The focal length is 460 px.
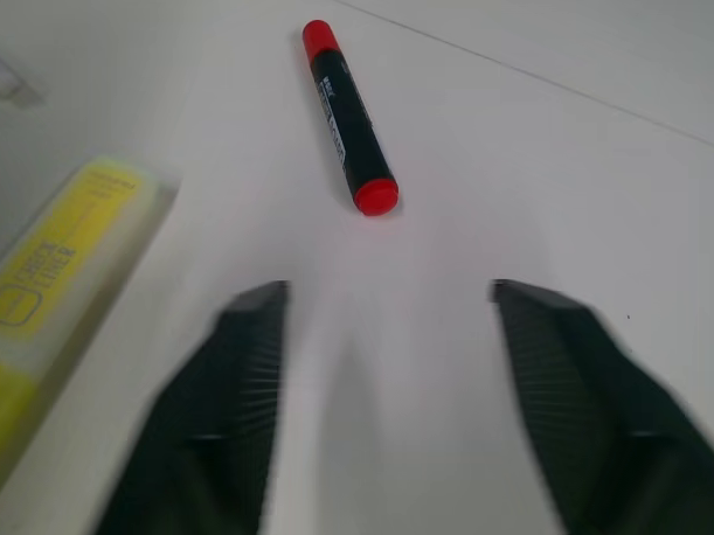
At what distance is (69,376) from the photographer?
0.441ft

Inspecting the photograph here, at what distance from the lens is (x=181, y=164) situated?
0.622 ft

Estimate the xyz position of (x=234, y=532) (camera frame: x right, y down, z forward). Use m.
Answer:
(-0.019, 0.040, 0.069)

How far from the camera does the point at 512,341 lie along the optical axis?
9.5 cm

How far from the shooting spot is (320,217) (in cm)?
19.2

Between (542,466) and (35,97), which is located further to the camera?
(35,97)

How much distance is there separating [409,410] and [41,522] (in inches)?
4.16

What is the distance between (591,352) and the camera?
0.231 ft

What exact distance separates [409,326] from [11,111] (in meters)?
0.183

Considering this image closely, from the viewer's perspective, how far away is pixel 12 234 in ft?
0.511

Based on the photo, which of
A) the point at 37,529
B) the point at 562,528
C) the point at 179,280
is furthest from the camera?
the point at 179,280

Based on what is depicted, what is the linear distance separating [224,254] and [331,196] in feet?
0.180

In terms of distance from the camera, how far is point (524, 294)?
89mm

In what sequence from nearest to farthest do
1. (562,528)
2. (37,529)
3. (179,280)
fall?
(562,528) < (37,529) < (179,280)

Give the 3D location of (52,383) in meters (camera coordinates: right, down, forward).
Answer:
(-0.088, 0.034, 0.130)

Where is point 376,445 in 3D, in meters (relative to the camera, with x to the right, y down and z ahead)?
(0.006, 0.056, 0.143)

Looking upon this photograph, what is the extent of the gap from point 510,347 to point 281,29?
0.232 m

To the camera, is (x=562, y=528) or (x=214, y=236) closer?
(x=562, y=528)

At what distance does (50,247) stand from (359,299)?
0.341 ft

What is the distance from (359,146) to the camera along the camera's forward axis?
192mm

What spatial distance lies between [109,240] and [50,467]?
0.070 meters

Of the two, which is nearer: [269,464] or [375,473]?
[269,464]

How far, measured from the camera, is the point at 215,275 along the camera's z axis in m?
0.165
